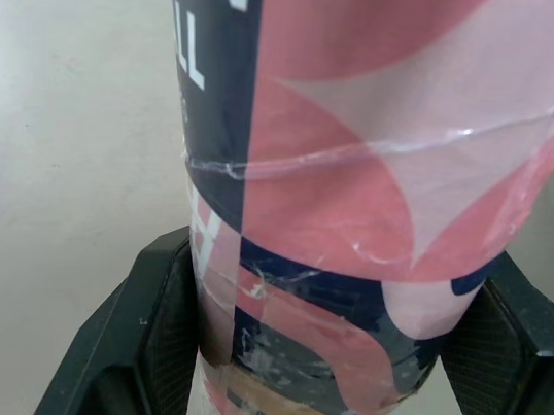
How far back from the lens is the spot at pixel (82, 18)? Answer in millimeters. 139 mm
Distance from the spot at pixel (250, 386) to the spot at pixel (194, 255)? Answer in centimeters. 2.6 cm
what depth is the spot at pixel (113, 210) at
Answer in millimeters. 118 mm
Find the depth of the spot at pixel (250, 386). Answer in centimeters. 7.3 cm
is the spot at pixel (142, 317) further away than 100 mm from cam no
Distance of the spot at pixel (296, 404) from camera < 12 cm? yes
